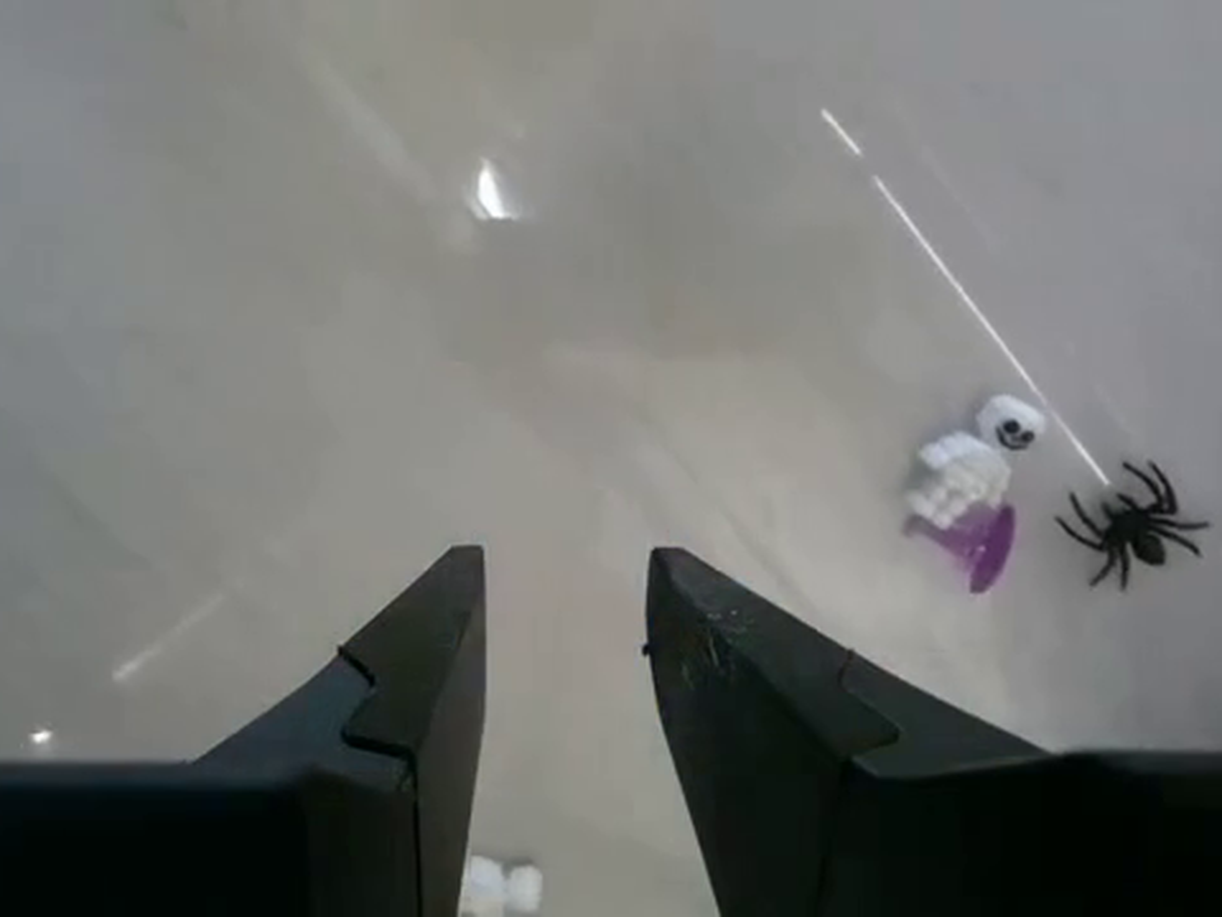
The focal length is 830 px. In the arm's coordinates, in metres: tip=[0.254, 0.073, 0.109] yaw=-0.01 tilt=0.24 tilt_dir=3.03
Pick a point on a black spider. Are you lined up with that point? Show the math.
Black spider: pixel (1136, 520)
Where the gripper would land: (652, 385)
Gap right in the picture: about 0.119 m
Gap up in the picture: about -0.028 m
Picture right, in the arm's axes = (cos(yaw), sin(yaw)) = (cos(-0.01), sin(-0.01)) = (1.000, -0.010)
Picture up, in the arm's axes = (-sin(yaw), cos(yaw)) = (0.010, 1.000)
Move = gap right * picture right + gap up * picture up = 0.119 * (1.000, -0.010) + (-0.028) * (0.010, 1.000) = (0.119, -0.029) m
New position = tip + move = (0.254, 0.073) + (0.119, -0.029) = (0.373, 0.044) m
Length of the move = sqrt(0.119^2 + (-0.029)^2) = 0.122 m
Lined up (within 0.02 m)? 0.122 >= 0.02, so no
